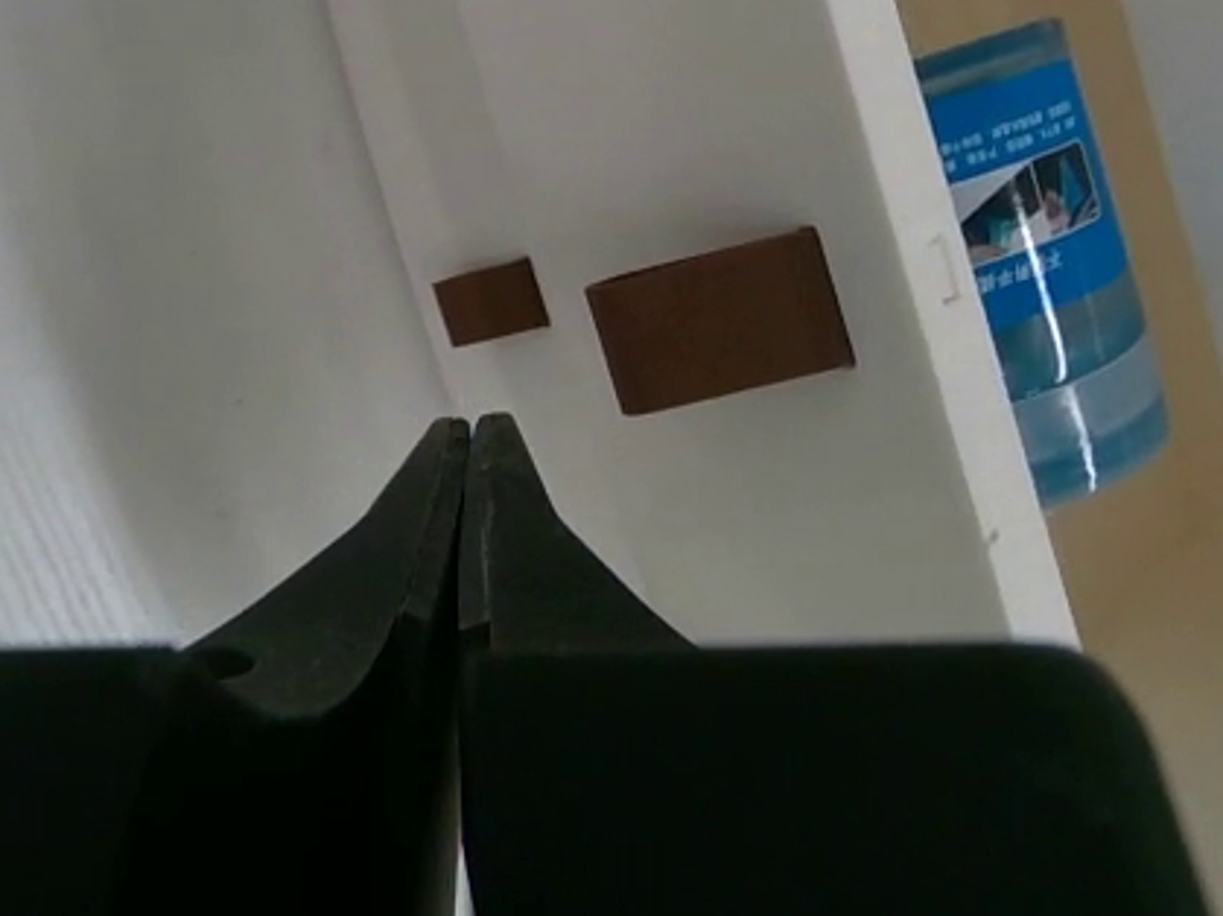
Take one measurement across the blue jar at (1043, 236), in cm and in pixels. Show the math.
Physical size ≈ 7.0 cm
Opposite edges: (986, 39), (1113, 479)
Apparent size = √((1113 - 986)² + (479 - 39)²) = 458 px
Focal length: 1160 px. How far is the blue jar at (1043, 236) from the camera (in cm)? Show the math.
Depth = focal length × physical size / apparent size = 1160 × 7.0 / 458 = 17.7 cm
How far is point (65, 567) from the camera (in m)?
0.299
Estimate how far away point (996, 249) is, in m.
0.168
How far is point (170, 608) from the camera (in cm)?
31.4
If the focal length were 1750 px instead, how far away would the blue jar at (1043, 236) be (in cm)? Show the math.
Depth = focal length × physical size / apparent size = 1750 × 7.0 / 458 = 26.7 cm
